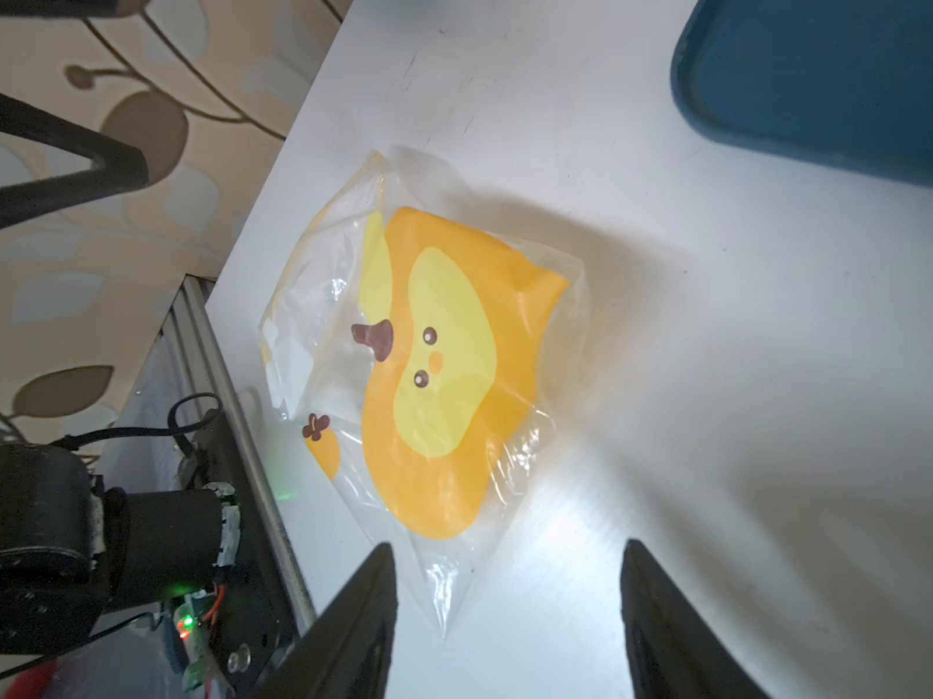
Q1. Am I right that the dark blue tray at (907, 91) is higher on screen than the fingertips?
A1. yes

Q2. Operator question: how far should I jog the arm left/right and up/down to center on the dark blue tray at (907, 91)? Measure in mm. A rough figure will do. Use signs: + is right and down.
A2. (121, -99)

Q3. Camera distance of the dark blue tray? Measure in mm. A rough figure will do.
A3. 118

